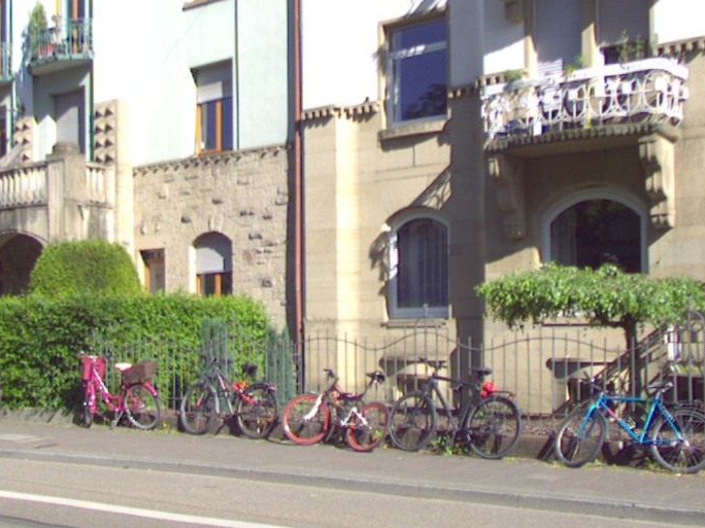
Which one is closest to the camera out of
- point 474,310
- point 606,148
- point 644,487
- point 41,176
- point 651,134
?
point 644,487

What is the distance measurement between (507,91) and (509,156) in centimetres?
108

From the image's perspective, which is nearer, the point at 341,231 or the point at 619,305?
the point at 619,305

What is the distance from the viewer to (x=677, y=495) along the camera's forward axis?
9.46 m

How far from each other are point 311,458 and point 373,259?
28.2 ft

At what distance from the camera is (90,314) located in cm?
1583

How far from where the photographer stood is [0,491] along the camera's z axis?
9.98 metres

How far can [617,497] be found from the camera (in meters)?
9.33

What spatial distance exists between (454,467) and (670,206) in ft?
23.4

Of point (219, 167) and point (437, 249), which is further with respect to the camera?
point (219, 167)

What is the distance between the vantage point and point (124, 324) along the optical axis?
646 inches

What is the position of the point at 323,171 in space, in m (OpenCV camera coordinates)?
(-0.63, -1.78, 20.59)

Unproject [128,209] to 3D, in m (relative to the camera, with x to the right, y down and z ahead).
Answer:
(-5.25, -1.25, 23.67)

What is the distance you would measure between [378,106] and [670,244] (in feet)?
20.6

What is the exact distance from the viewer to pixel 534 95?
1694cm

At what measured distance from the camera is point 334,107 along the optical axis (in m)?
20.4

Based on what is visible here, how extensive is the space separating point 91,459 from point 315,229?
9.36 m

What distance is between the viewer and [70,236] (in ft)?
73.0

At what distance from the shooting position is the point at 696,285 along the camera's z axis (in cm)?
1350

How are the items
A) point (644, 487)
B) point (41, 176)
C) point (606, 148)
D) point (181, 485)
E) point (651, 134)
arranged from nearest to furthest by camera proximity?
1. point (644, 487)
2. point (181, 485)
3. point (651, 134)
4. point (606, 148)
5. point (41, 176)

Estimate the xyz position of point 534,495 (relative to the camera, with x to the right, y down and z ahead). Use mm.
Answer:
(1618, 2034, 9408)

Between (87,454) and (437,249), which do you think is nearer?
(87,454)

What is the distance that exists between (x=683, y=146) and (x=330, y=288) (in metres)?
7.03
